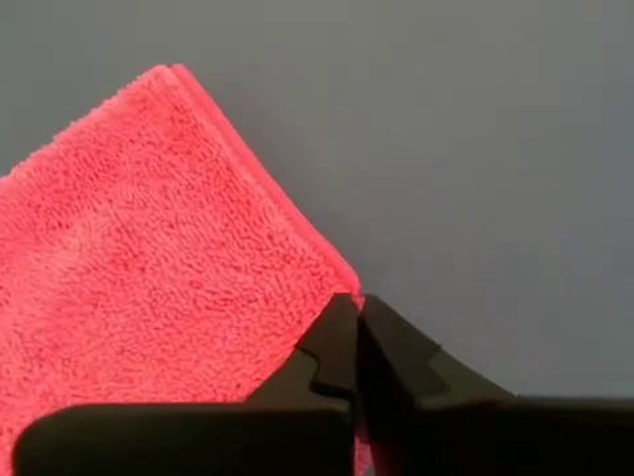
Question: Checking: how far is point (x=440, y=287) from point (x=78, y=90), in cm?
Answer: 20.8

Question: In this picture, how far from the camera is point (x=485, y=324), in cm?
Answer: 15.5

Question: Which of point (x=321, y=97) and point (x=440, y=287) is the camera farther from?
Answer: point (x=321, y=97)

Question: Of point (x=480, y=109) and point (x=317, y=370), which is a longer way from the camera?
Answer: point (x=480, y=109)

